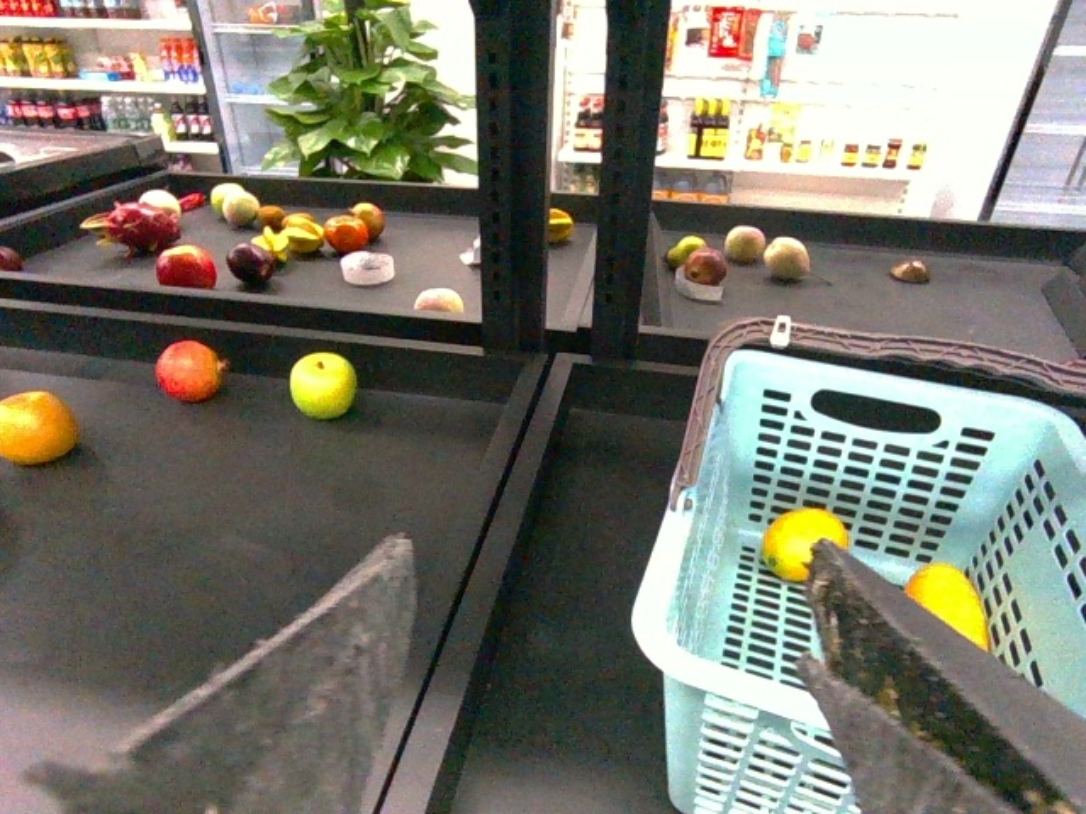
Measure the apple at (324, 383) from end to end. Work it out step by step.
Real size ≈ 8.9 cm
Opposite edges: (324, 351), (324, 419)
Size in the image = 419 - 351 = 68 px
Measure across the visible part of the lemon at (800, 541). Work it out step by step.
Real size ≈ 7.9 cm
Opposite edges: (768, 565), (835, 516)
Size in the image = √((835 - 768)² + (565 - 516)²) = 83 px
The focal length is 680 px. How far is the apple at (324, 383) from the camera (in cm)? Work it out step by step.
Distance from the camera = focal length × real size / size in the image = 680 × 8.9 / 68 = 89.0 cm
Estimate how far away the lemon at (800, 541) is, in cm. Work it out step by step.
Distance from the camera = focal length × real size / size in the image = 680 × 7.9 / 83 = 64.7 cm
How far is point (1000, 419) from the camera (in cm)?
57.6
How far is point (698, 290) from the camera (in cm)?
122.4
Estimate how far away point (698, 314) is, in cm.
117.8
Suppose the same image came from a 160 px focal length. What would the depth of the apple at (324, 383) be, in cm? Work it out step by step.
Distance from the camera = focal length × real size / size in the image = 160 × 8.9 / 68 = 20.9 cm
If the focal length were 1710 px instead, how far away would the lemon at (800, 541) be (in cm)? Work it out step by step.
Distance from the camera = focal length × real size / size in the image = 1710 × 7.9 / 83 = 162.8 cm
